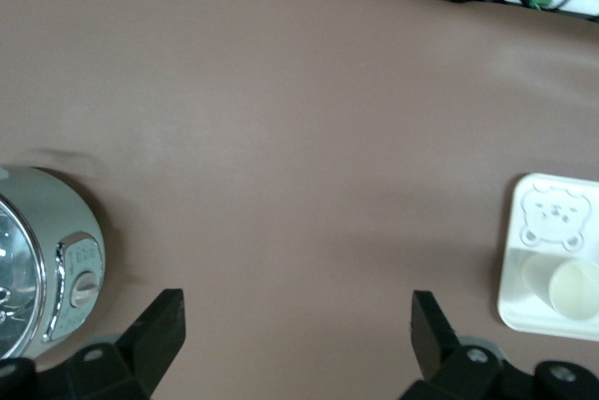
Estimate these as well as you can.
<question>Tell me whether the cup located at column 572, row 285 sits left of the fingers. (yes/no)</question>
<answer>no</answer>
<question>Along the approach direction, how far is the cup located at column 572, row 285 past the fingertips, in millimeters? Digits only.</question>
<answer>289</answer>
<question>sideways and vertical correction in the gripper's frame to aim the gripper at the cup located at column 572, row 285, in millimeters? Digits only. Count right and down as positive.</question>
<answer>312, 109</answer>
